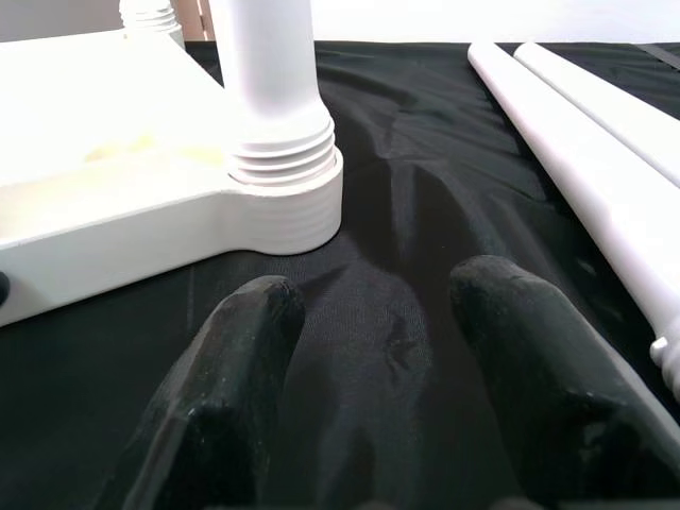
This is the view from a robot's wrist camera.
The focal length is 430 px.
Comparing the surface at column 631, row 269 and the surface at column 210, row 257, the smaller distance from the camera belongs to the surface at column 631, row 269.
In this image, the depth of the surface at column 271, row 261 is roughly 20.6 cm.
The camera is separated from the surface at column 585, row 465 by 6.1 cm.
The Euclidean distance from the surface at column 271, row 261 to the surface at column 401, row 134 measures 16.2 cm.
